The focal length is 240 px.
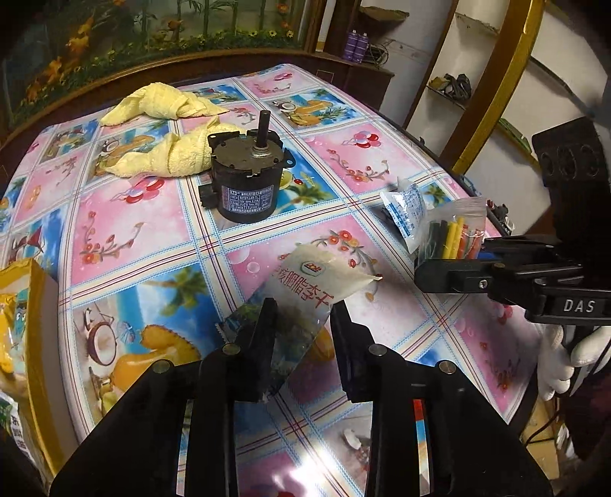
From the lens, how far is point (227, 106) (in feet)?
1.11

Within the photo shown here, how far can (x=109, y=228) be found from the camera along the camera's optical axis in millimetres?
167

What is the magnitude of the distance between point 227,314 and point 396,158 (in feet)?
0.95

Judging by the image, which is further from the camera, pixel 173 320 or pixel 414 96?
pixel 414 96

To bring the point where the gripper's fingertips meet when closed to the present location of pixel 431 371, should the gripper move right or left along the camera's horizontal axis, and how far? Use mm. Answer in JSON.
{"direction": "right", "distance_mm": 48}

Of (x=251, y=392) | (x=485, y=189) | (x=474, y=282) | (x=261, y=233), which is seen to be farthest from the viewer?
(x=485, y=189)

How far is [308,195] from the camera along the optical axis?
9.19 inches

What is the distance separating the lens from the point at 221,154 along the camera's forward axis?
161 mm

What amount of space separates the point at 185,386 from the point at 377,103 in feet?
5.88

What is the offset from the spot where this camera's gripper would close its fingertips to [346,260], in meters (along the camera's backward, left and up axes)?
(-0.066, -0.037, 0.027)

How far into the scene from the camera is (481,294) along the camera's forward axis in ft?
0.66

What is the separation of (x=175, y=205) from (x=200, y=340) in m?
0.13

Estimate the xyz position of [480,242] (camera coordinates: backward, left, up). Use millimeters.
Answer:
(-101, -96, 5)

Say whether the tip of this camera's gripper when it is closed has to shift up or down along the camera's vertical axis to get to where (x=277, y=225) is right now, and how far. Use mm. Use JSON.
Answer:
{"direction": "up", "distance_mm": 56}

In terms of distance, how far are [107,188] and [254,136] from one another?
184 millimetres

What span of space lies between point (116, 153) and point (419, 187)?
418 millimetres

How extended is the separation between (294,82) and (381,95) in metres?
1.30

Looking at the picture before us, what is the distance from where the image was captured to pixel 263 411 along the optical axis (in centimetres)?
11.9

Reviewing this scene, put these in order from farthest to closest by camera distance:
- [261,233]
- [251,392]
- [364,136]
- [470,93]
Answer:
1. [470,93]
2. [364,136]
3. [261,233]
4. [251,392]

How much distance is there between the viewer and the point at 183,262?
0.548 feet

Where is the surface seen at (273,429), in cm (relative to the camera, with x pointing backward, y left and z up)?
(-11.3, 1.8, -10.9)

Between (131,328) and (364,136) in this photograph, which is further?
(364,136)

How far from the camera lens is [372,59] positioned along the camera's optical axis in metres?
1.12

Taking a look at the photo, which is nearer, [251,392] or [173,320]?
[251,392]

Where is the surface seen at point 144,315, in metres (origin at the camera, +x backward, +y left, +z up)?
(-0.137, 0.113, -0.046)

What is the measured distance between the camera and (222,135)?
0.17 metres

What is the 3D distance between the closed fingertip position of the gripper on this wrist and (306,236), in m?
0.09
